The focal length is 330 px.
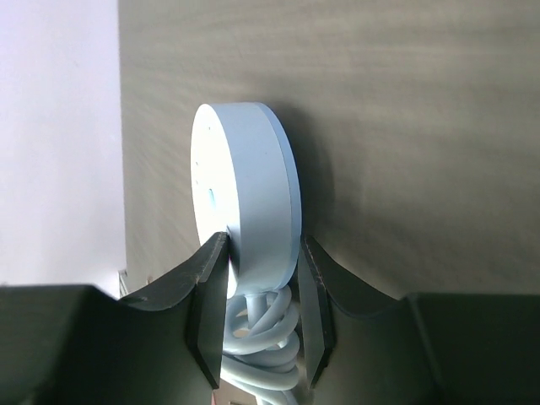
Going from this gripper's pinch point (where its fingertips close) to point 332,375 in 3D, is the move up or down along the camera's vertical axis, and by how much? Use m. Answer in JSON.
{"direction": "down", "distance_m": 0.021}

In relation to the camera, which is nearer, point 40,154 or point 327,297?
point 327,297

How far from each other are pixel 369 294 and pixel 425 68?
0.07 metres

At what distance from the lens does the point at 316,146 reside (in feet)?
0.49

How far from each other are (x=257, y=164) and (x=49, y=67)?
19.92 inches

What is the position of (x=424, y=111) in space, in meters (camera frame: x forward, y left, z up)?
(0.106, -0.050, 0.029)

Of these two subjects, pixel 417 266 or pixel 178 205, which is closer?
pixel 417 266

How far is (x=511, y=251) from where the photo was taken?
0.09m

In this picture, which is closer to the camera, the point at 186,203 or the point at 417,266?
the point at 417,266

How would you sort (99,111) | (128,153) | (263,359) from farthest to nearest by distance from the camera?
(99,111), (128,153), (263,359)

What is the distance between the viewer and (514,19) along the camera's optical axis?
8.4cm

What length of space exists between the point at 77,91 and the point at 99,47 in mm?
76

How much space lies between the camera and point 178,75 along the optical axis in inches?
11.22

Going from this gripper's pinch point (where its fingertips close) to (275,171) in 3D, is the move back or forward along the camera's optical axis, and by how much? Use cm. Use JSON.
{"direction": "back", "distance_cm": 2.0}

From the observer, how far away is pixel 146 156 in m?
0.40

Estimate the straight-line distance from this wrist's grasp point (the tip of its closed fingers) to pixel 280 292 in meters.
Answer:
0.03

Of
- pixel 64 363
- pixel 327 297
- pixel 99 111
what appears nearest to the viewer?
pixel 64 363

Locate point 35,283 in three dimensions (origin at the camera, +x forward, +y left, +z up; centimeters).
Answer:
(58.0, 41.9, -14.5)

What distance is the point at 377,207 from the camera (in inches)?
4.95

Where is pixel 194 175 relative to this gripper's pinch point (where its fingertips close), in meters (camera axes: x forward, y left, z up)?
(0.040, 0.041, 0.033)

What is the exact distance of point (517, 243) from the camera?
0.09m

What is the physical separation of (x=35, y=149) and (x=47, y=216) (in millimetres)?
115

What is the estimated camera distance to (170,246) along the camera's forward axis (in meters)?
0.35

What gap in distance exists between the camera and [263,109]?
0.14m

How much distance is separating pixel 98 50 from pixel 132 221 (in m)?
0.27

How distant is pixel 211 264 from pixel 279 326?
0.231 feet

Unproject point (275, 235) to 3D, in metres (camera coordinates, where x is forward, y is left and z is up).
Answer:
(0.131, -0.002, -0.013)
